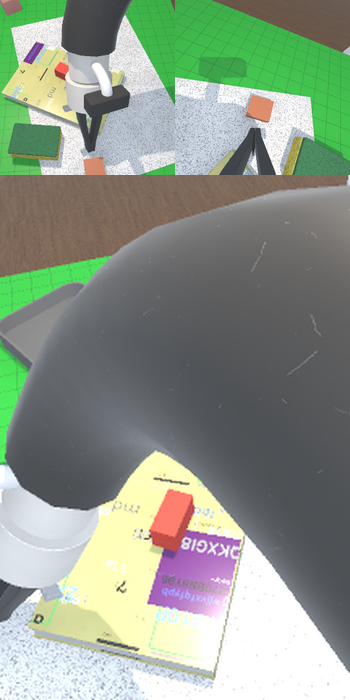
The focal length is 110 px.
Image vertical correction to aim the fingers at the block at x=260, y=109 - Up
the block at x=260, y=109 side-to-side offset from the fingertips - Right 0.007 m
